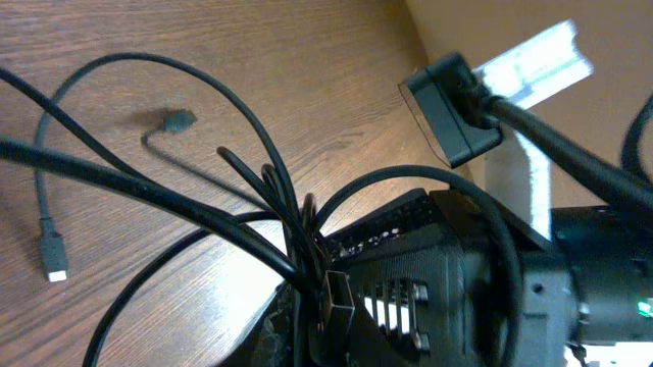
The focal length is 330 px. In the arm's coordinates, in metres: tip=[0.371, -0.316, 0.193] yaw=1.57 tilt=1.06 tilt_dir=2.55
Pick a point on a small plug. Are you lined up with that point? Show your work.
Small plug: pixel (53, 250)
Where the gripper would land, going straight down: (125, 300)
Gap right in the picture ≈ -0.047 m
Gap up in the picture ≈ 0.029 m
Picture right, in the arm's axes = (cos(yaw), sin(yaw)) = (cos(1.57), sin(1.57)) = (0.001, 1.000)
Picture up, in the arm's axes = (-sin(yaw), cos(yaw)) = (-1.000, 0.001)
Move = gap right · picture right + gap up · picture up = -0.047 · (0.001, 1.000) + 0.029 · (-1.000, 0.001) = (-0.029, -0.047) m
New position = tip + move = (0.371, -0.316) + (-0.029, -0.047) = (0.342, -0.363) m
Distance to move = √((-0.029)² + (-0.047)²) = 0.055 m
Lined up (within 0.02 m)? 0.055 ≥ 0.02, so no
